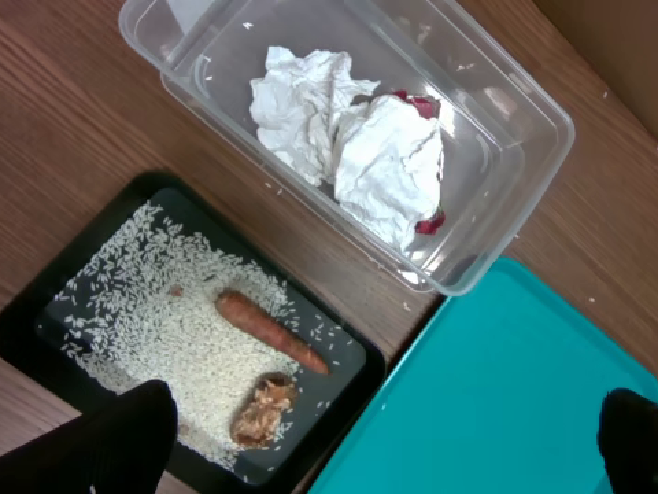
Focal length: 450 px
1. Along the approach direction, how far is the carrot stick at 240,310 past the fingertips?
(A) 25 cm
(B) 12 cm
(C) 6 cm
A
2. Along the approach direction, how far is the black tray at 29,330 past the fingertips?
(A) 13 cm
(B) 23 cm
B
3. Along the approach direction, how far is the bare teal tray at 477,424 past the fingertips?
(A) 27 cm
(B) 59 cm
A
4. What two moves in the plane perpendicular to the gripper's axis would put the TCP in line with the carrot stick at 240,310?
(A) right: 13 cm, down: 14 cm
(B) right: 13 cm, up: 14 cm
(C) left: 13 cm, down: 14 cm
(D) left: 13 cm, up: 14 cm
C
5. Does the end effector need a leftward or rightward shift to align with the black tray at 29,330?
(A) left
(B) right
A
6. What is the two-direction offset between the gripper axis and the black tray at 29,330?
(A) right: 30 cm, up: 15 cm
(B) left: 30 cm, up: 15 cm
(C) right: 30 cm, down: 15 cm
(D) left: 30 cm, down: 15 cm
D
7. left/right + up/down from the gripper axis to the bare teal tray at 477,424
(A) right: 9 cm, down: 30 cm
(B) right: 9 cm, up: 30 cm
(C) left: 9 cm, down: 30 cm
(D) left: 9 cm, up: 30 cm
A
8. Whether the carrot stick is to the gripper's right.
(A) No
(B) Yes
A
